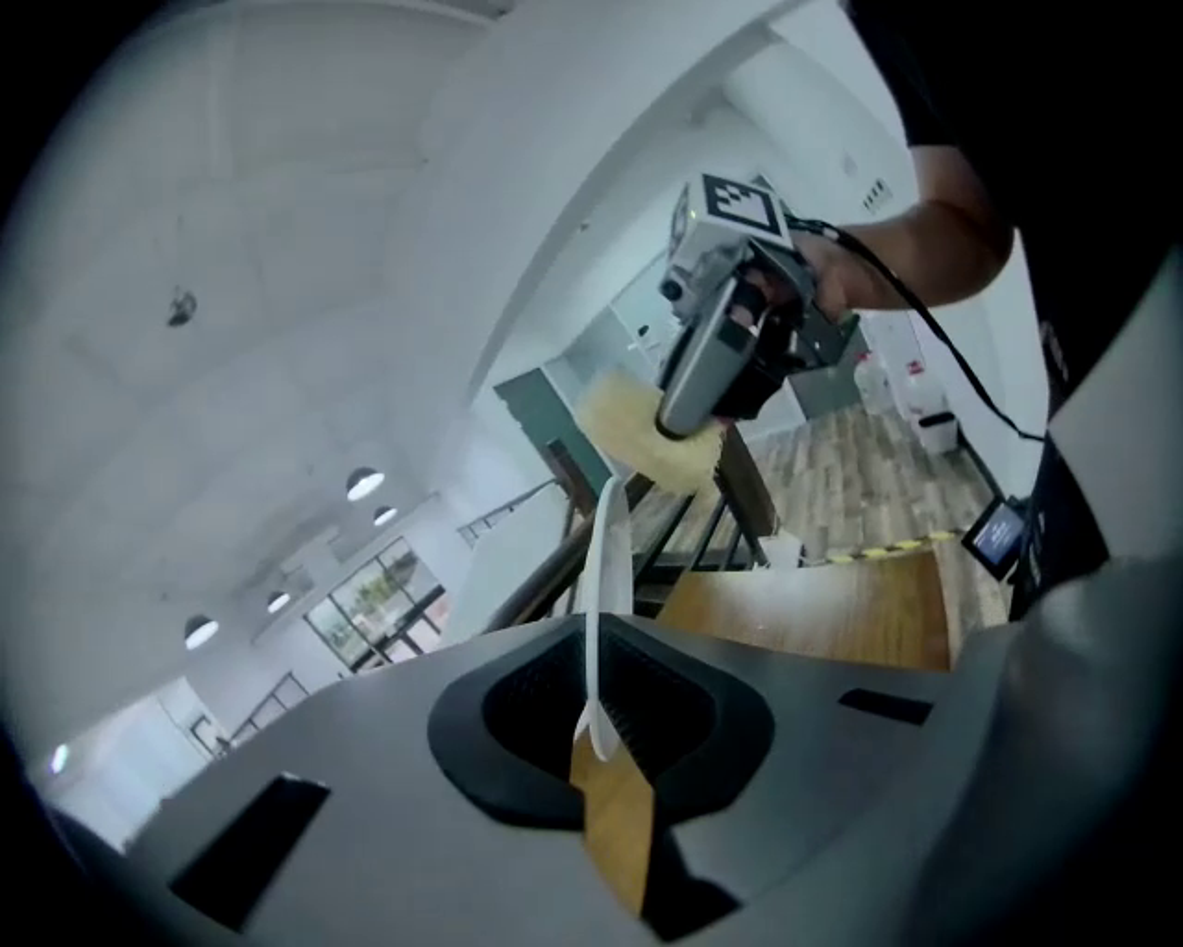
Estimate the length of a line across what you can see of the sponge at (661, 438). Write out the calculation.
True size ~ 9.4 cm
Endpoints: (582, 397), (715, 467)
Apparent size = sqrt((715 - 582)**2 + (467 - 397)**2) = 150 px
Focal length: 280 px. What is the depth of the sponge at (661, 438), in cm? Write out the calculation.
Distance = focal length * true size / apparent size = 280 * 9.4 / 150 = 17.5 cm
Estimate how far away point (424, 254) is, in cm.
169.6
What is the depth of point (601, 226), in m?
2.552
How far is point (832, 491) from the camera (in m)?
1.428
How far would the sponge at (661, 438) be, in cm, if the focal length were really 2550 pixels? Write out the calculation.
Distance = focal length * true size / apparent size = 2550 * 9.4 / 150 = 159.8 cm
